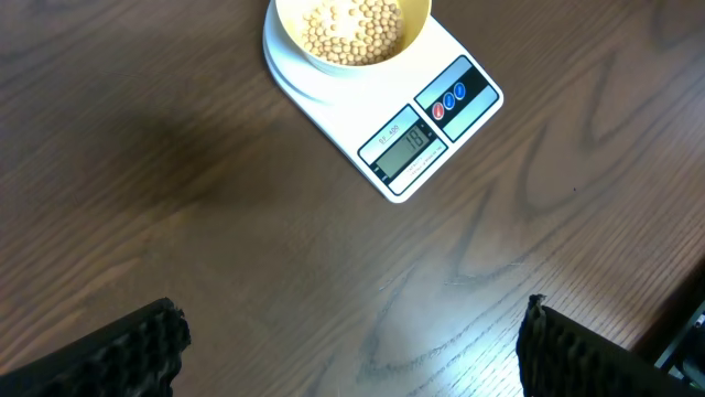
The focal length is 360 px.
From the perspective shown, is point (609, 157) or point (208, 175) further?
point (609, 157)

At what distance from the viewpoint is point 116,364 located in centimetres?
7.2

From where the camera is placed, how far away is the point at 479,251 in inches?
13.24

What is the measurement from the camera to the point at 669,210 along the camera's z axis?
1.156 feet

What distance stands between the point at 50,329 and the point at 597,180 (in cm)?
52.4

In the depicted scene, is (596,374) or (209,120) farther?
(209,120)

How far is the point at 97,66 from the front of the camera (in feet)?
1.119

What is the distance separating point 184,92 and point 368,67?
0.189m

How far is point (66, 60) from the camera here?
34.0cm

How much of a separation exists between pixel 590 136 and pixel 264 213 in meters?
0.331

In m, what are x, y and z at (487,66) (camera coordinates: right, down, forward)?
(0.134, -0.134, 0.362)

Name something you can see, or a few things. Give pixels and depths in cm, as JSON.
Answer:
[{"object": "blue button", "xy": [451, 104], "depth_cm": 33.5}]

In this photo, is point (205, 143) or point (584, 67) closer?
point (205, 143)

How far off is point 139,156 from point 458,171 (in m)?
0.302

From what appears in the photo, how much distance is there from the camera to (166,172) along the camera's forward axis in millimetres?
331

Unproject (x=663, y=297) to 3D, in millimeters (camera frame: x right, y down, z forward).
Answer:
(296, 94, 340)

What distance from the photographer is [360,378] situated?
31.5 cm

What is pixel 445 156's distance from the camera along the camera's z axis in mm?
332
